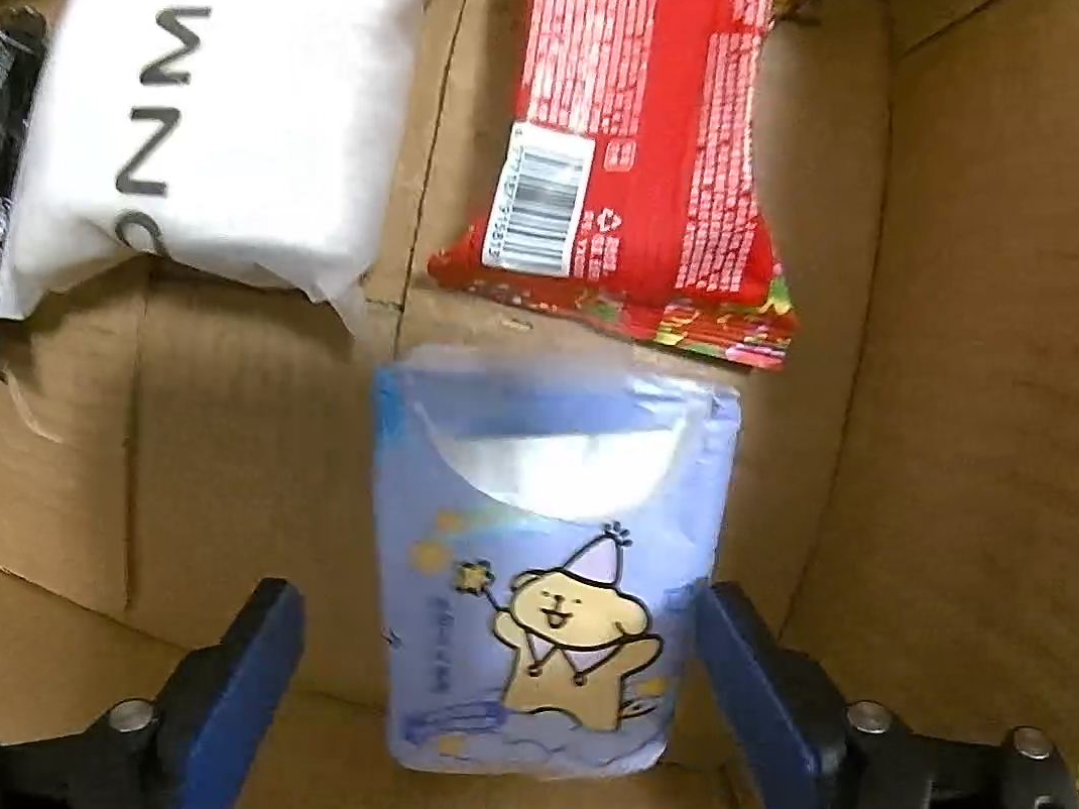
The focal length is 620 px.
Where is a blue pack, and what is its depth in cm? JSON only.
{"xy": [550, 506], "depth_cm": 9.6}
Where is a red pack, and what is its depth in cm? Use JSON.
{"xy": [622, 220], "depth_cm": 11.6}
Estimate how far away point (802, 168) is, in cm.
12.6
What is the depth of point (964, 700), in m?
0.084
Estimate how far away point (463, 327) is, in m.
0.141
